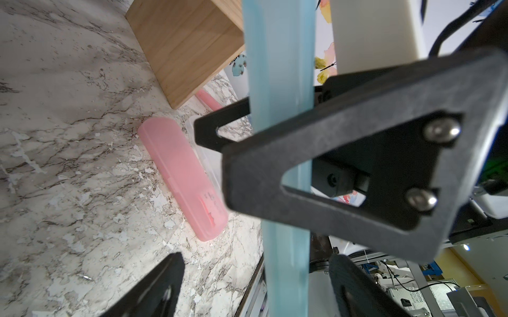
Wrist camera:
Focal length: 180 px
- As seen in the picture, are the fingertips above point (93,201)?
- no
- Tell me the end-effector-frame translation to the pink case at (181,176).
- 12.5 centimetres to the left, 6.7 centimetres down, 19.3 centimetres forward
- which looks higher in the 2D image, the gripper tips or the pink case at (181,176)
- the pink case at (181,176)
